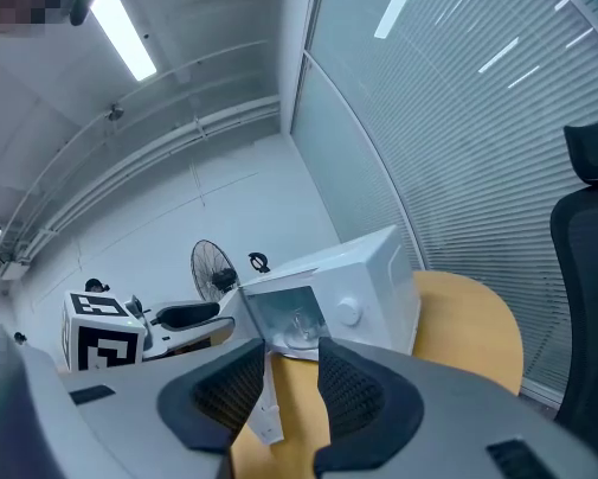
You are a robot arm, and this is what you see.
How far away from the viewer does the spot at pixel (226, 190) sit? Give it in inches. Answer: Roughly 81.1 inches.
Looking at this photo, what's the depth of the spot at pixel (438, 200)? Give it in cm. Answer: Looks like 69.8 centimetres.
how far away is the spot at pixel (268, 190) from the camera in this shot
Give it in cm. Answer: It's about 208.3 centimetres away.
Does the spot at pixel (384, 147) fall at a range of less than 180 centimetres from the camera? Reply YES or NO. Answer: YES.
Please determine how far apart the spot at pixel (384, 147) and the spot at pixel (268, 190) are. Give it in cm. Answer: That's roughly 146.9 centimetres.
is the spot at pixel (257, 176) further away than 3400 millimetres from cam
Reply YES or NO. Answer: NO.
